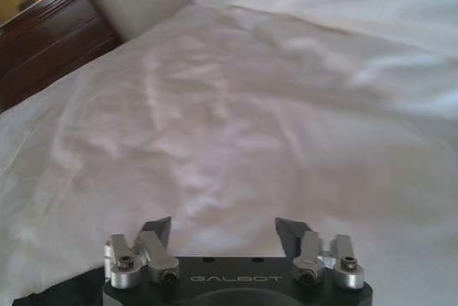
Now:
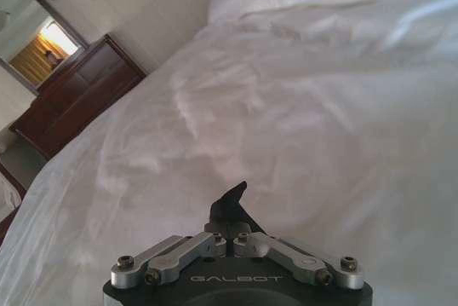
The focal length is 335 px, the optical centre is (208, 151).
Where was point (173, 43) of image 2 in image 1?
[155, 9]
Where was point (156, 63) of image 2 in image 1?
[134, 30]
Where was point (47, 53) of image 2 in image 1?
out of view
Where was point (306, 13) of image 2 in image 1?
[289, 25]
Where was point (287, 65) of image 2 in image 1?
[259, 77]
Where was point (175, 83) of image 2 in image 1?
[149, 64]
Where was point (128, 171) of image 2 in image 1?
[85, 149]
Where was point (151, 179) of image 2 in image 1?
[106, 164]
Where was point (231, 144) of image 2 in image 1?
[190, 147]
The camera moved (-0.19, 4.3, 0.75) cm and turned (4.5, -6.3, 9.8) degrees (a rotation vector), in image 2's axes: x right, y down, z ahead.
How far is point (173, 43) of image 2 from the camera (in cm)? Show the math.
Same point in image 1: (155, 9)
Lens distortion: small
Corrected for the turn = (155, 9) rotated by (-4.5, 6.3, -9.8) degrees = (173, 48)
Disparity in y = 48 - 43 = 5 px, too small to triangulate
Estimated depth ≈ 318.0 cm
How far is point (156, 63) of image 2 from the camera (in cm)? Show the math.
Same point in image 1: (134, 30)
Lens distortion: small
Corrected for the turn = (134, 30) rotated by (-4.5, 6.3, -9.8) degrees = (157, 72)
Disparity in y = 72 - 63 = 9 px, too small to triangulate
Estimated depth ≈ 320.8 cm
